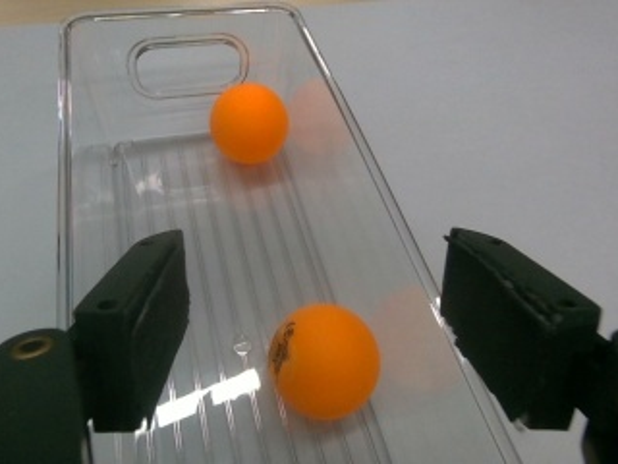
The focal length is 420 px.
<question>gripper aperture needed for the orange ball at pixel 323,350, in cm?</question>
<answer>I'd estimate 3.9 centimetres.</answer>
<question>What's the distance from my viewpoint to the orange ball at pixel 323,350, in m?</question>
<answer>0.140 metres, roughly.</answer>
